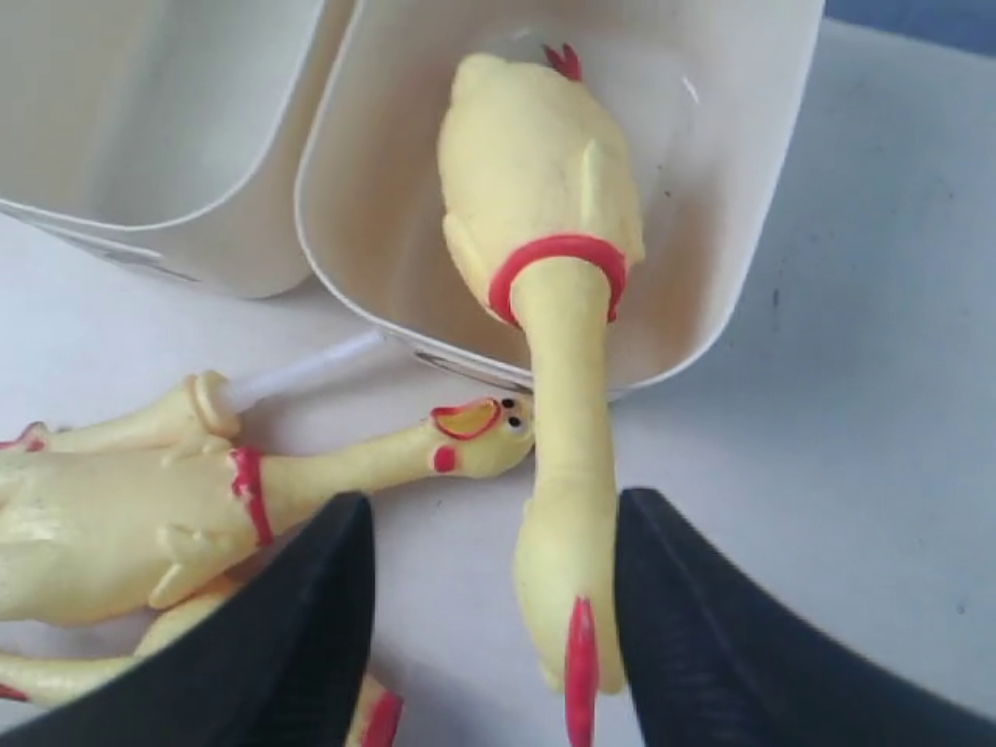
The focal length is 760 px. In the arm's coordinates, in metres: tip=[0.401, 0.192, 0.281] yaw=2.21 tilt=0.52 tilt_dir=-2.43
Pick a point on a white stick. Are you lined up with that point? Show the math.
White stick: at (243, 392)
Where the gripper would land: (506, 489)
Error right in the image ≈ -0.143 m
Error up in the image ≈ 0.049 m
Image right, in the arm's axes = (cos(yaw), sin(yaw)) = (cos(2.21), sin(2.21)) = (-0.597, 0.803)
Image up, in the arm's axes = (-sin(yaw), cos(yaw)) = (-0.803, -0.597)
Move = error right × image right + error up × image up = -0.143 × (-0.597, 0.803) + 0.049 × (-0.803, -0.597) = (0.046, -0.144) m
Target = tip + move = (0.401, 0.192) + (0.046, -0.144) = (0.447, 0.048) m
Distance to move = √(0.046² + (-0.144)²) = 0.151 m
Lined up (within 0.02 m)? 0.151 ≥ 0.02, so no
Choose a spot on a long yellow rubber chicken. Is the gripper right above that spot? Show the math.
Long yellow rubber chicken: at (545, 221)
Where the gripper would land: (506, 489)
Error right in the image ≈ 0.015 m
Error up in the image ≈ 0.104 m
Image right, in the arm's axes = (cos(yaw), sin(yaw)) = (cos(2.21), sin(2.21)) = (-0.597, 0.803)
Image up, in the arm's axes = (-sin(yaw), cos(yaw)) = (-0.803, -0.597)
Move = error right × image right + error up × image up = 0.015 × (-0.597, 0.803) + 0.104 × (-0.803, -0.597) = (-0.092, -0.050) m
Target = tip + move = (0.401, 0.192) + (-0.092, -0.050) = (0.309, 0.142) m
Distance to move = √((-0.092)² + (-0.050)²) = 0.105 m
Lined up (within 0.02 m)? 0.105 ≥ 0.02, so no
